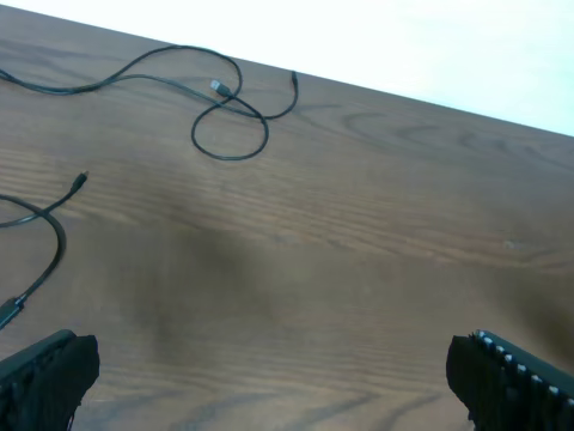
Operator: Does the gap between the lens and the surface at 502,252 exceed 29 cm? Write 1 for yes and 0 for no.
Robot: 1
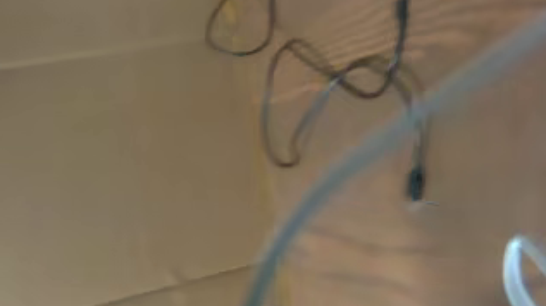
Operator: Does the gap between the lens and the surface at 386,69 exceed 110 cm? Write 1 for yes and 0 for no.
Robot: 0
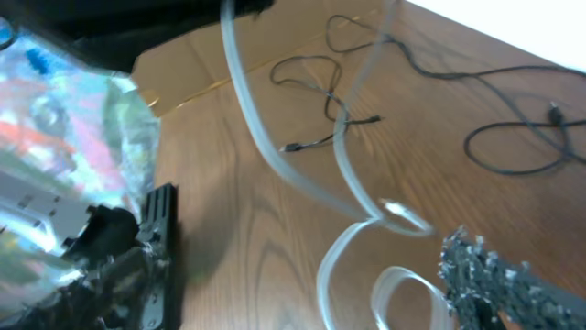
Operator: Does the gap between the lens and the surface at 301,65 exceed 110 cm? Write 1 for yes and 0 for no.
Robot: 0
